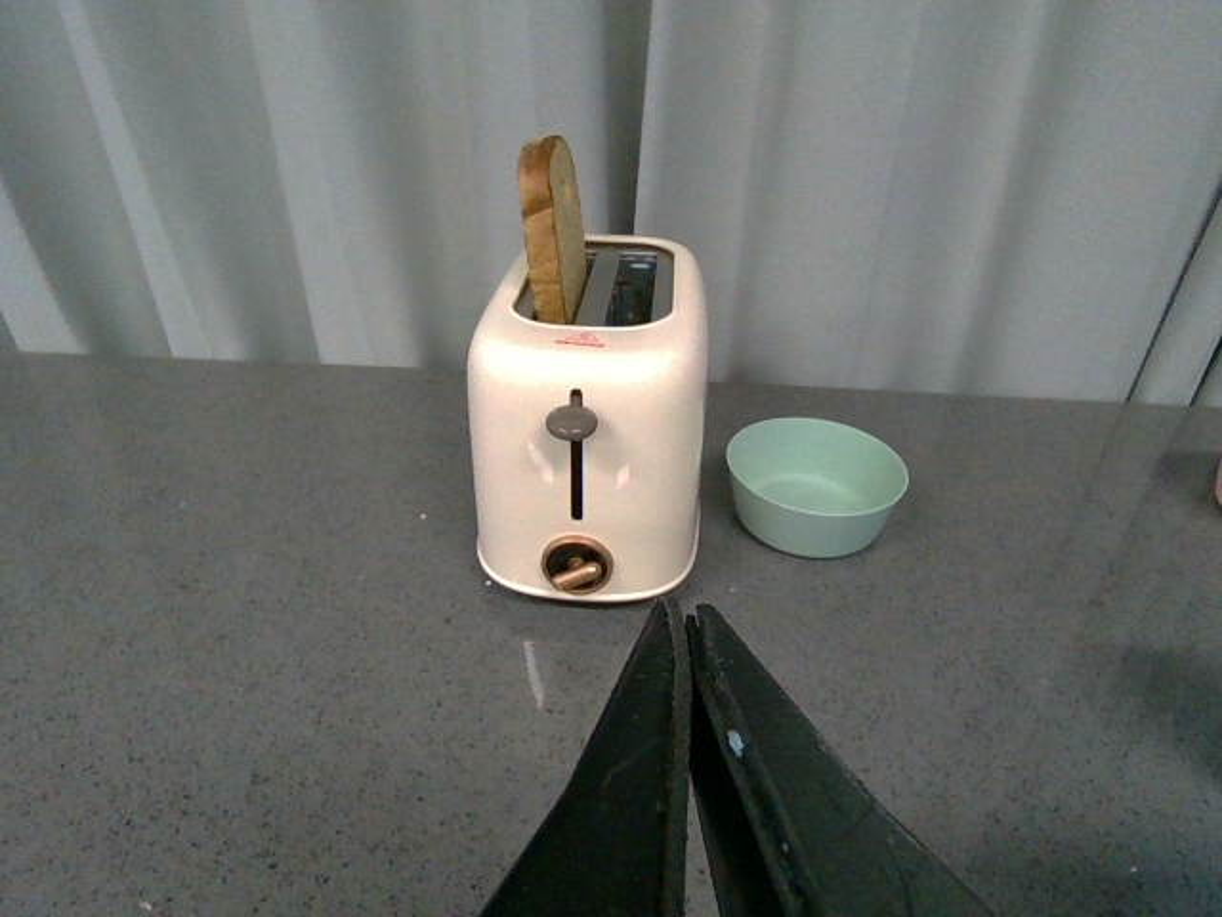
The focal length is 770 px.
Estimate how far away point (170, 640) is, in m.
0.428
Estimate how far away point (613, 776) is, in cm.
6.7
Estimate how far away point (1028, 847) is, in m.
0.326
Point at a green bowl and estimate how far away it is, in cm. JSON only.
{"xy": [821, 486], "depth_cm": 56.1}
